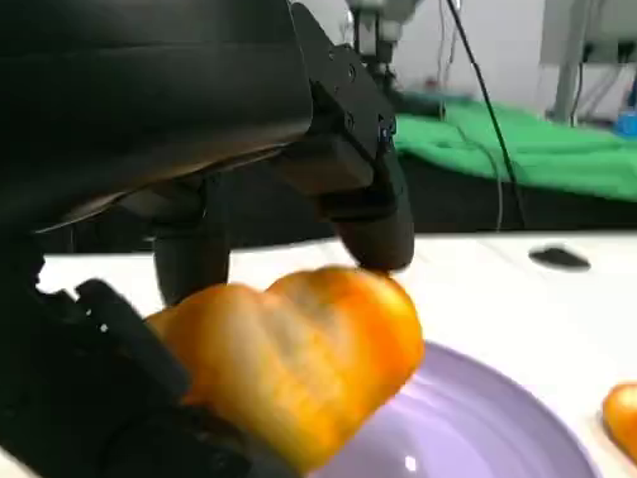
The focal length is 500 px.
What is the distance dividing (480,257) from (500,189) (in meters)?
0.10

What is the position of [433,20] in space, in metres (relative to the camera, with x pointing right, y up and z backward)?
(0.375, 0.715, -1.657)

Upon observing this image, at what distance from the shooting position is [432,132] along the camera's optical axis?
63.2cm

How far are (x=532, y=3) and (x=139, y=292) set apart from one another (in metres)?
1.74

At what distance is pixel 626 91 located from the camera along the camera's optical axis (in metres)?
1.76

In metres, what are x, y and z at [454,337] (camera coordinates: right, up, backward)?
(0.091, -0.066, -0.332)

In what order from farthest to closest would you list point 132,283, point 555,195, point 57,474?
point 555,195 > point 132,283 > point 57,474

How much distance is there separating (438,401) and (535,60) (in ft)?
5.80

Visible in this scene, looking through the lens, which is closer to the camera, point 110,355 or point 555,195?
point 110,355

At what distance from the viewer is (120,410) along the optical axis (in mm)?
86

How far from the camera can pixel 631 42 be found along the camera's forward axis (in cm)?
98.5

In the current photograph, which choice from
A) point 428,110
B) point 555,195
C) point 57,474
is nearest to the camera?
point 57,474

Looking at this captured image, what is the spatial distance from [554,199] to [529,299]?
214mm

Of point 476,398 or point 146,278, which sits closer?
point 476,398

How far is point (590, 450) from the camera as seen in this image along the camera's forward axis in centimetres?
22.9

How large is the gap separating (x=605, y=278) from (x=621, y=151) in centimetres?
21.8

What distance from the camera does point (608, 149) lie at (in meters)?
0.59

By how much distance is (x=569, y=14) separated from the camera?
1.13 metres

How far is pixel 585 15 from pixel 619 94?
871mm

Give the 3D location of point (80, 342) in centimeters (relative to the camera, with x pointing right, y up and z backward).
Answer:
(-4.0, -1.7, -8.3)

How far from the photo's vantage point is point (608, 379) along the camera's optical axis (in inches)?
11.35

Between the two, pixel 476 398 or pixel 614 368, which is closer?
pixel 476 398

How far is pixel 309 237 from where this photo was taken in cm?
51.6
